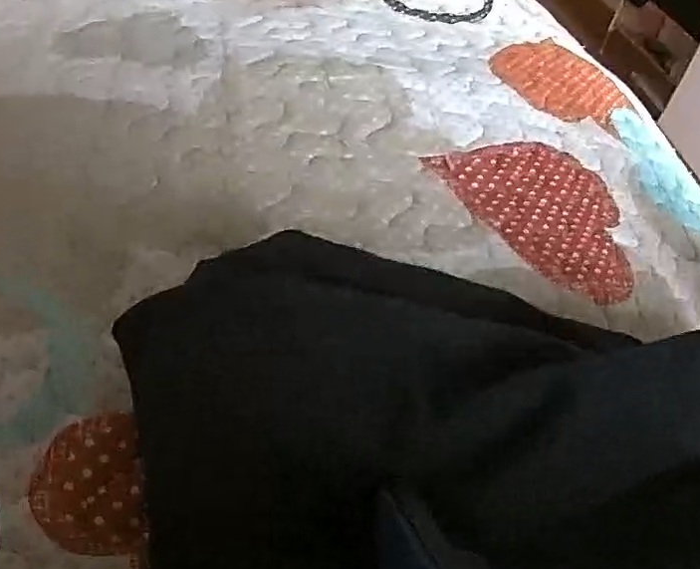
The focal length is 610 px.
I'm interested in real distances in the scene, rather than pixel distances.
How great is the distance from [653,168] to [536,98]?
0.077 m

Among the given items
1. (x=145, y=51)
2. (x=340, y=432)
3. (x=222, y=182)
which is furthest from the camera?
(x=145, y=51)

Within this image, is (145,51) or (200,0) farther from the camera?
(200,0)

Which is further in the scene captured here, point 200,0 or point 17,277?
point 200,0

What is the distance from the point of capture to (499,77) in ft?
0.983

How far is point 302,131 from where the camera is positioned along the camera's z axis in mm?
228

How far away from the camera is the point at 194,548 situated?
10.4 cm

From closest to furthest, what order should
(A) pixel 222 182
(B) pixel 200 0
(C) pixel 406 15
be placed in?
(A) pixel 222 182 < (B) pixel 200 0 < (C) pixel 406 15

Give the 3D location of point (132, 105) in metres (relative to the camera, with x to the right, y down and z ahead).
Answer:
(-0.079, -0.069, 0.215)

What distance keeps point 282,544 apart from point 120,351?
0.225 ft

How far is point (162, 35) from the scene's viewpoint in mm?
257

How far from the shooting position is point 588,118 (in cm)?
30.4

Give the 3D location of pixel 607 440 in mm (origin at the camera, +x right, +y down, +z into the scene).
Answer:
(64, 35, 136)

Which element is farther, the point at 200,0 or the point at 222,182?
the point at 200,0

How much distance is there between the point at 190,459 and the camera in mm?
110

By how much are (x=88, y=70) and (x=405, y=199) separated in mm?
137

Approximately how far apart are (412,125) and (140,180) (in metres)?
0.117

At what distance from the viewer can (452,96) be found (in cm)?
27.4

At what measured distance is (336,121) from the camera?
0.238 meters

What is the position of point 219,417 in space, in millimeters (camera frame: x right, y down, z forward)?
(-25, 26, 115)

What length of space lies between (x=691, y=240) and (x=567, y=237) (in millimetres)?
99

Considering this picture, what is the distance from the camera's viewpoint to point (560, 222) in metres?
0.236

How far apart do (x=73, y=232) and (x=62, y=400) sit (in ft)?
0.187
